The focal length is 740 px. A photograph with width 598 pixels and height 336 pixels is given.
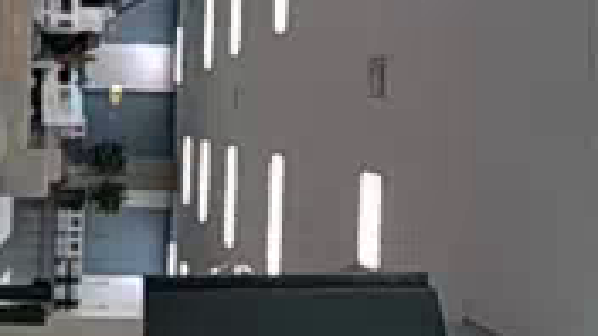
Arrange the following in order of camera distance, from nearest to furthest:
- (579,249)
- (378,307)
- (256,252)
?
(378,307)
(579,249)
(256,252)

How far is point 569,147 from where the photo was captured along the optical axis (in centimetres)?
280.0

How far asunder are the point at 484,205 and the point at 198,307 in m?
1.928

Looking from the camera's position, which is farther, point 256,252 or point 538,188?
point 256,252

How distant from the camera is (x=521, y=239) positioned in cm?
308.1

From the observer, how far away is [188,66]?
11471 millimetres

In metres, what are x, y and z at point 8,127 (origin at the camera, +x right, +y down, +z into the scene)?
(-2.599, -0.353, 6.259)

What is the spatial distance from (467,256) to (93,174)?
357.42 inches

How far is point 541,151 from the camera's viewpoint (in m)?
2.943

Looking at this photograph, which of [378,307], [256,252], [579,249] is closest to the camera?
[378,307]

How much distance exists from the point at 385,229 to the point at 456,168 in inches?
36.07

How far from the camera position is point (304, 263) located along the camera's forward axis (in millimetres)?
5968

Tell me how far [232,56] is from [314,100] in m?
3.330

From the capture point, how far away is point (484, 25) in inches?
130.97

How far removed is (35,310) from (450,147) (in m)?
2.114

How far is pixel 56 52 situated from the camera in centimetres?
882.5

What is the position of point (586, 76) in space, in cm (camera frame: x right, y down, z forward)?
(95.7, -32.1, 269.9)

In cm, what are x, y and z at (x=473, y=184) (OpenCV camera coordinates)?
(74.2, 6.6, 343.2)

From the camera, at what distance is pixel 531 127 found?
3.002 metres

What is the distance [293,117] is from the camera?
6.284 meters

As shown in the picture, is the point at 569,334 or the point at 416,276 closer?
the point at 416,276

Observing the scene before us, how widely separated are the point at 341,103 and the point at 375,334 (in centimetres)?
340.4
